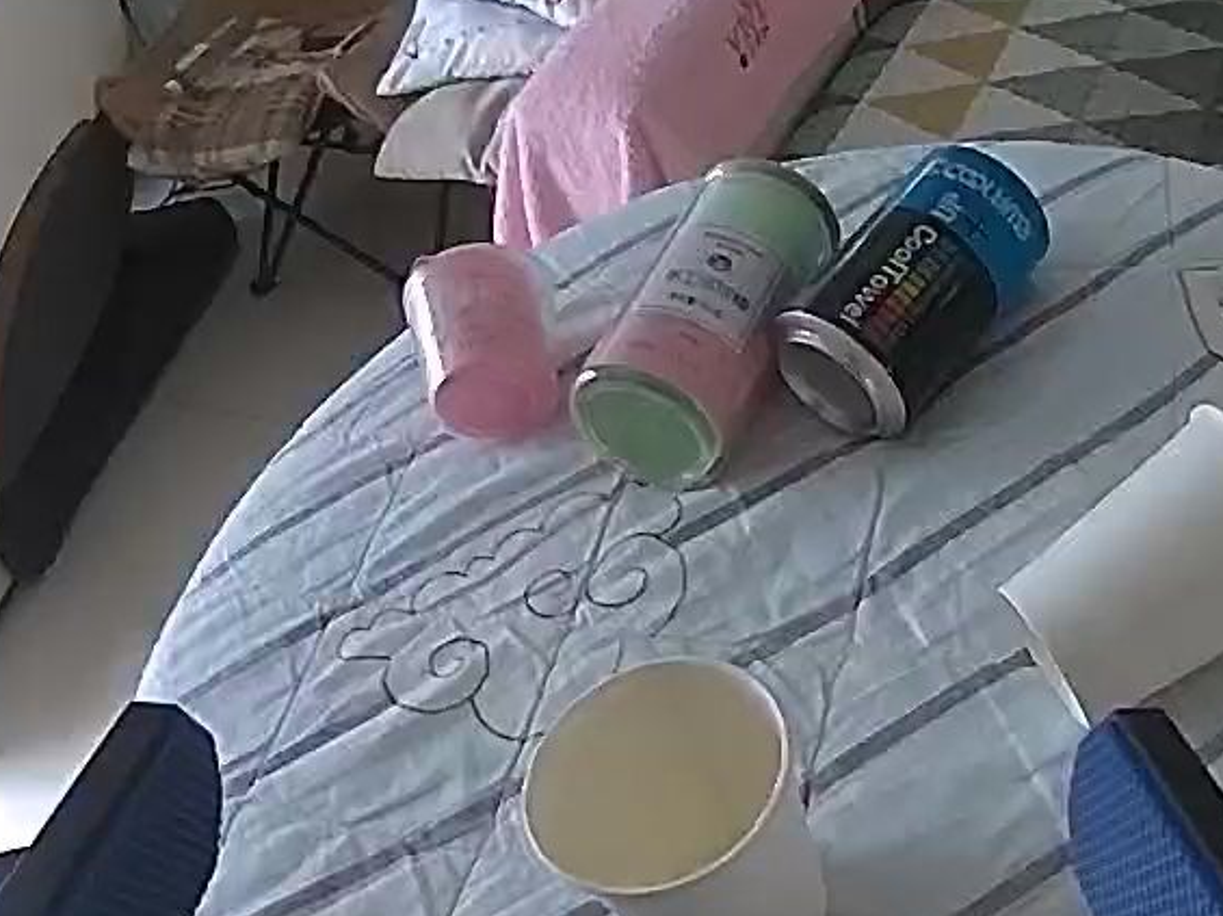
Q: Suppose the robot picks up the green-and-pink canister, then the pink cup at x=475, y=299. Which way does its hand move between the picks, left or right?
A: left
Q: Looking from the camera, on which side of the green-and-pink canister would you find the pink cup at x=475, y=299, right or left?
A: left
Q: If a robot cleared objects in order of distance from the camera, nearest first, would the white paper cup at x=656, y=797 be cleared before the green-and-pink canister?
A: yes
Q: If a grayscale depth render shows close things white and distant things black, which would be blacker, the green-and-pink canister or the white paper cup at x=656, y=797?
A: the green-and-pink canister
Q: Suppose the image is rotated 180 degrees. Which of the green-and-pink canister or the white paper cup at x=656, y=797 would end up nearer the bottom edge?
A: the green-and-pink canister
